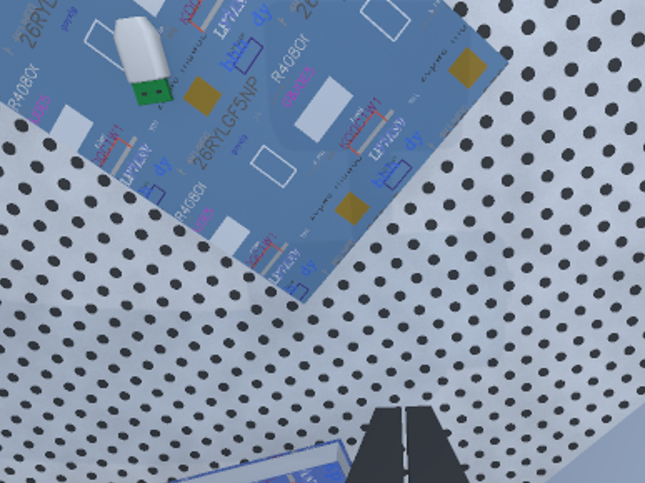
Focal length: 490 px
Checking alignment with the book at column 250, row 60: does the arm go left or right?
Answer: left
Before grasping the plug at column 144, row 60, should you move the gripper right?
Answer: no
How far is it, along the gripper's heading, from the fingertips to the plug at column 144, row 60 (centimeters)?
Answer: 13.0 centimeters
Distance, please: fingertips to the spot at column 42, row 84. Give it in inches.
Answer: 8.3 inches
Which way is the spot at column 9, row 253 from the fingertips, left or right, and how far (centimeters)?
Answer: left 19.6 centimeters
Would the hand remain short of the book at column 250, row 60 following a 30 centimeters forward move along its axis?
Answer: no
